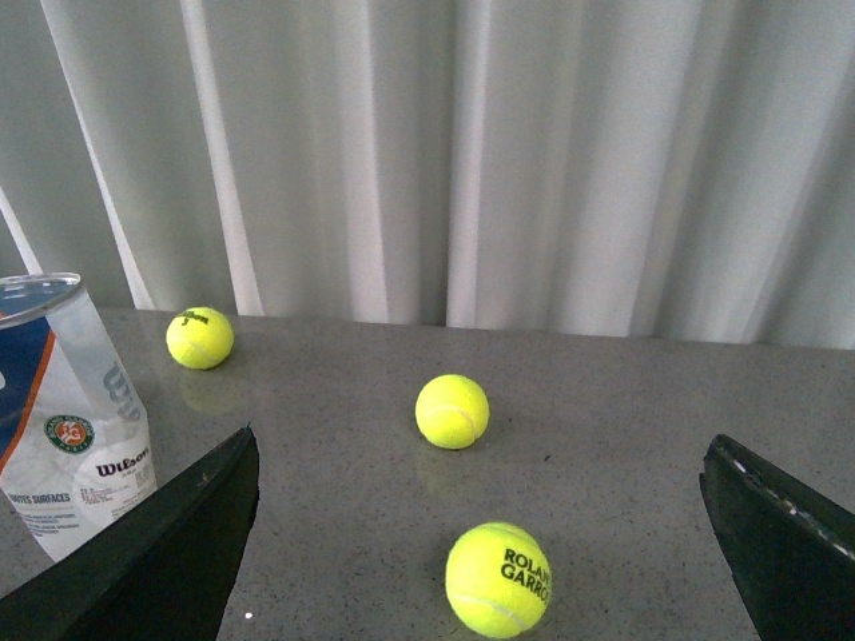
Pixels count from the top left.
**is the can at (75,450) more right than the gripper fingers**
No

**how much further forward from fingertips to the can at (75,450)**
Close to 14.6 cm.

